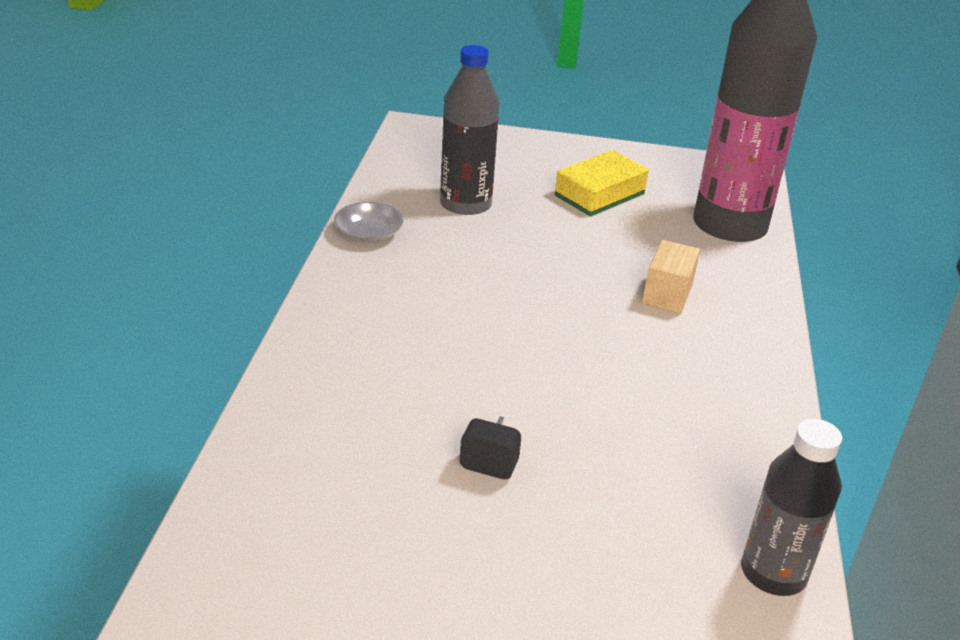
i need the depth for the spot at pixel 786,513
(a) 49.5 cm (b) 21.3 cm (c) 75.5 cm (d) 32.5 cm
c
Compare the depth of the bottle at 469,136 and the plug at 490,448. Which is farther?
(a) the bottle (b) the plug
a
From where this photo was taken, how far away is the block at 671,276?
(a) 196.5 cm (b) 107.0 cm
b
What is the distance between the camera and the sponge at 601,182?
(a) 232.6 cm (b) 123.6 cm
b
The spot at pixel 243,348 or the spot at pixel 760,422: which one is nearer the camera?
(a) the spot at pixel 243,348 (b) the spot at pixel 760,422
b
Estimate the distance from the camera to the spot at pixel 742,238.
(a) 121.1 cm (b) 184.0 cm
a
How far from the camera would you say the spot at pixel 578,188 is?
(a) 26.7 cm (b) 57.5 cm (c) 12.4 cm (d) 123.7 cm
d
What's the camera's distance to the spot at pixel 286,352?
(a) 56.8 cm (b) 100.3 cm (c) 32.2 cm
b
